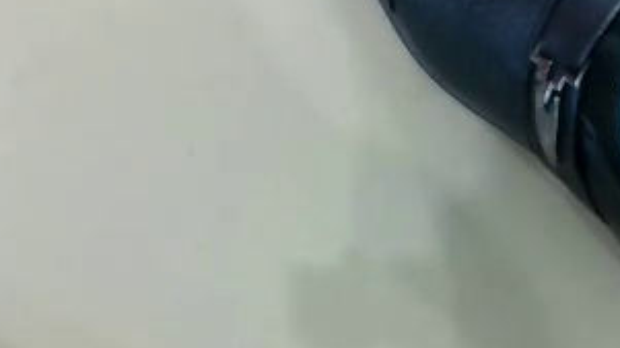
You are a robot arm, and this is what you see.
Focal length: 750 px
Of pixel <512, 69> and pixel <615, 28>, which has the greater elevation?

pixel <615, 28>

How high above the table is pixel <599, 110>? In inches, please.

3.3

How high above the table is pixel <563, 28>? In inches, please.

3.2

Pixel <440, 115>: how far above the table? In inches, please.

0.0

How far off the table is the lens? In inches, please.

12.5

